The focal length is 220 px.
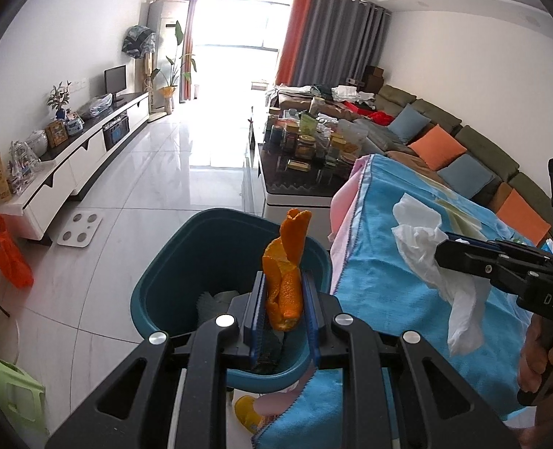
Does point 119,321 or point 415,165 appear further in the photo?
point 415,165

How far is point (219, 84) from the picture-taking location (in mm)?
3040

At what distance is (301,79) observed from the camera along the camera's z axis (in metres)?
2.680

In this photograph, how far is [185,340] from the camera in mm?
75

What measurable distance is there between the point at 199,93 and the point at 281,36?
1.529 m

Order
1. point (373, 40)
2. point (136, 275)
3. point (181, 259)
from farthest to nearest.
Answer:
point (373, 40)
point (136, 275)
point (181, 259)

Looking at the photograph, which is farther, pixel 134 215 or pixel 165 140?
pixel 165 140

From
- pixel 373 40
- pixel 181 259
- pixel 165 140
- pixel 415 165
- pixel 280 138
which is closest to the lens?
pixel 181 259

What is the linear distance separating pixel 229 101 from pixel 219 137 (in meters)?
1.492

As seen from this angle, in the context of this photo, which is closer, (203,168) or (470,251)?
(470,251)

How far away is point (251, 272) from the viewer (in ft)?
1.013

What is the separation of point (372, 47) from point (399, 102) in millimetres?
1298

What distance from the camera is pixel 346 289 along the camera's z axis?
16.8 cm

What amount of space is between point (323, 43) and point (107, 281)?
3436mm

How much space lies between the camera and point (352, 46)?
229.6 centimetres

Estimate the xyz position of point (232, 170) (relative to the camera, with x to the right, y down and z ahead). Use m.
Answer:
(-0.310, -0.379, 1.534)

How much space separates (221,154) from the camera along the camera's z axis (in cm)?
169.3

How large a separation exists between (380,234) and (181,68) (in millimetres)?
3155

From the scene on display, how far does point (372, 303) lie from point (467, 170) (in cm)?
165.1

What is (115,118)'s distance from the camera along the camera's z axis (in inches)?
51.07

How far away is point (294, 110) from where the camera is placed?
4.763 feet

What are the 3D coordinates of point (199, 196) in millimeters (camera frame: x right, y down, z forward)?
(-456, -164, 1269)

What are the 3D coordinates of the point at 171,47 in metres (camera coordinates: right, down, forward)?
(-1.278, -2.098, 1.807)
